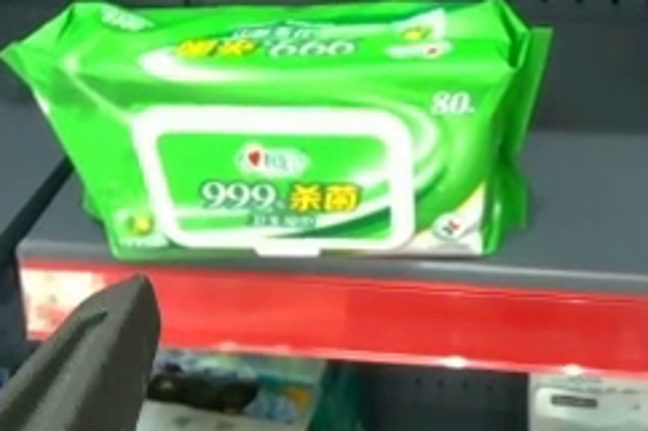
**Question:** Okay, and how long is the green wipes pack in inches?
**Answer:** 7.7 inches

**Question:** how wide would u say the green wipes pack is
Give it in inches.
**Answer:** 4.1 inches

**Question:** Estimate depth: the green wipes pack. Give it in inches.
**Answer:** 13.6 inches

